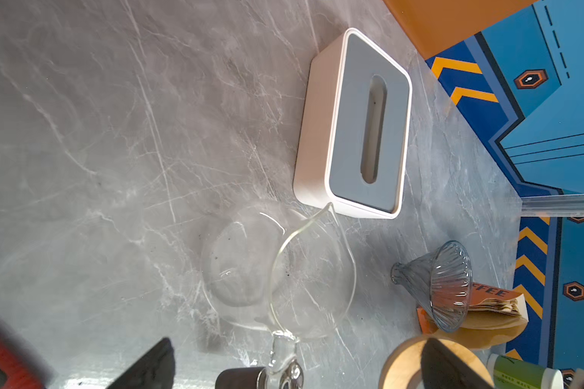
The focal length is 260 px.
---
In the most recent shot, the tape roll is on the right.
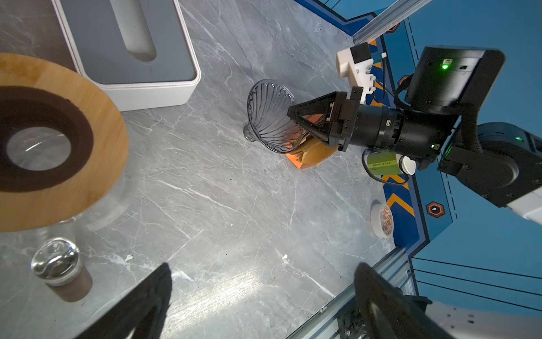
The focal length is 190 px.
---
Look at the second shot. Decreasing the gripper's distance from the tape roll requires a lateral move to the left.
